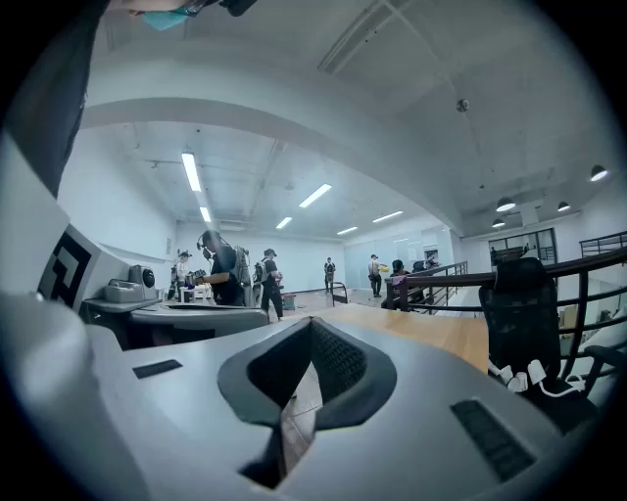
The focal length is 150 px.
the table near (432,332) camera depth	64.8cm
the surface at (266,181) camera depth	382.9cm
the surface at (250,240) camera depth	616.0cm
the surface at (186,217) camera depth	462.9cm
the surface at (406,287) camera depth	121.8cm
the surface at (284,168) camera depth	343.2cm
